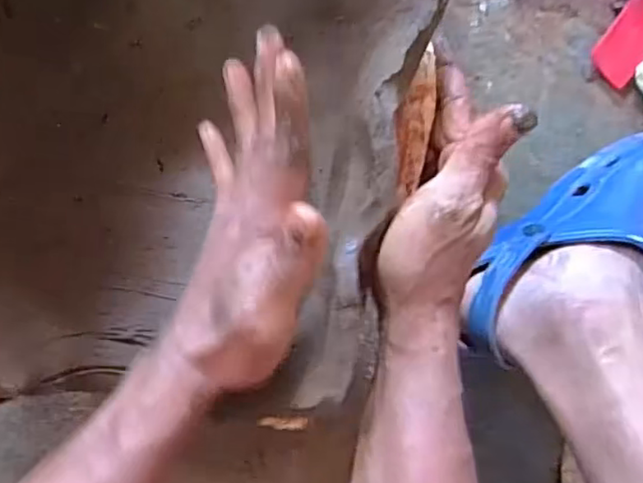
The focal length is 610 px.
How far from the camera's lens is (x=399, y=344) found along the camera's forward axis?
0.358m

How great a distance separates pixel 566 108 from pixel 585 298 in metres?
0.215

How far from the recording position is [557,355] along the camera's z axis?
0.456 metres

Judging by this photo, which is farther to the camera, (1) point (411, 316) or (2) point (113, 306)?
(2) point (113, 306)

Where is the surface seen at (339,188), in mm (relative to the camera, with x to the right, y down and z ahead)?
(7, -33, 380)

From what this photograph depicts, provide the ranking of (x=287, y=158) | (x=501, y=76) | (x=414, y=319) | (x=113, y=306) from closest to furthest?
(x=287, y=158)
(x=414, y=319)
(x=113, y=306)
(x=501, y=76)

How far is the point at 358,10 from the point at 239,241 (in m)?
0.163

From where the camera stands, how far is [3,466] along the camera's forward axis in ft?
1.363

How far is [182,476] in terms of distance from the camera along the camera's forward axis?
464mm

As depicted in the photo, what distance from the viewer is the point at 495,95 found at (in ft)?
1.879

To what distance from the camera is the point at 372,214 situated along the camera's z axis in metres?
0.344

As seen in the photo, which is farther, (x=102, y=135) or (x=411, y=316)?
(x=102, y=135)

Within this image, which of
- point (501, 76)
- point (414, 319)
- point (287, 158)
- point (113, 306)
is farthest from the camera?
point (501, 76)

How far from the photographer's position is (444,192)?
342 millimetres

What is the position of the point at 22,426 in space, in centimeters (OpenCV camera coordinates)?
(-22.4, 13.9, 42.3)

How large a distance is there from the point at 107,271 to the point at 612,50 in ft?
1.611

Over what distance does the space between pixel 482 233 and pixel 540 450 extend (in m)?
0.305

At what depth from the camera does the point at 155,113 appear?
0.425 metres

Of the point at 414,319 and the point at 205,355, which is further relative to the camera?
the point at 414,319

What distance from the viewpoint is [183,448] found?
46.3 centimetres

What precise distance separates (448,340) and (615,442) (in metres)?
0.142

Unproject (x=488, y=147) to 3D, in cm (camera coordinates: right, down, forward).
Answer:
(8.2, -5.0, 33.8)

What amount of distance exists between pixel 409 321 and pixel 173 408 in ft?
0.455
